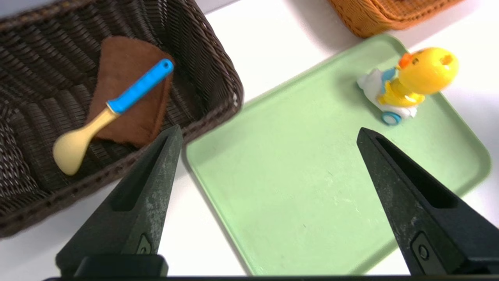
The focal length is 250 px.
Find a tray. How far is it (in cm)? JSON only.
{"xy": [278, 166], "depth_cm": 34.6}
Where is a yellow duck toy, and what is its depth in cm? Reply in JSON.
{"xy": [427, 67], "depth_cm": 27.5}
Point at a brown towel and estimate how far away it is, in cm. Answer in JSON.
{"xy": [130, 56], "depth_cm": 28.3}
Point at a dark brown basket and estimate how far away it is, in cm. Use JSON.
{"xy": [52, 36], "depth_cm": 27.5}
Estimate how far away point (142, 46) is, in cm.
29.0
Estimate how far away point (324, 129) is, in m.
0.365
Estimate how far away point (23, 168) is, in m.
0.300
